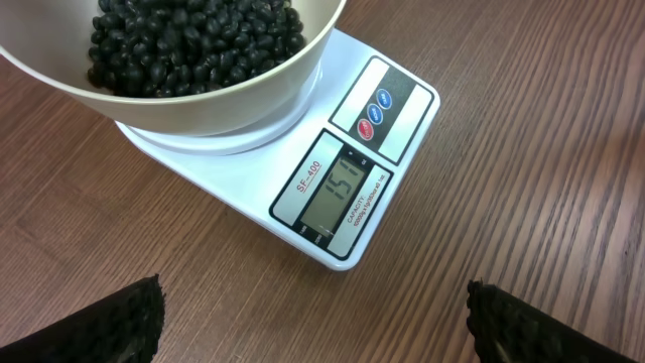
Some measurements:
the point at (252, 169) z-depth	20 centimeters.
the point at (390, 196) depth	21 centimeters.
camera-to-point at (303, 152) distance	21 centimeters.
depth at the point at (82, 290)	19 centimeters.
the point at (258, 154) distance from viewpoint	21 centimeters.
